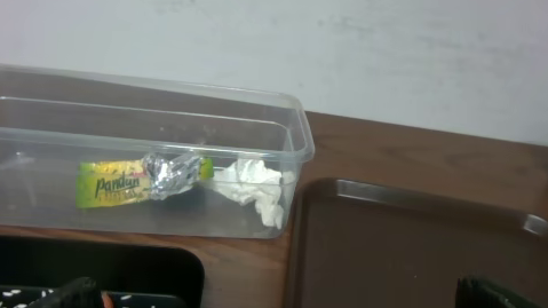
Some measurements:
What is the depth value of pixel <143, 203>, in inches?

12.2 inches

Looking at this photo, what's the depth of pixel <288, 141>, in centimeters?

38.0 centimeters

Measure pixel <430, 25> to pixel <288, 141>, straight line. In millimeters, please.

327 millimeters

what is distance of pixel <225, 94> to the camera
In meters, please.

0.398 meters

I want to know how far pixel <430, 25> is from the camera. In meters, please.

0.549 meters

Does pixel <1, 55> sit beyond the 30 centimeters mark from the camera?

yes

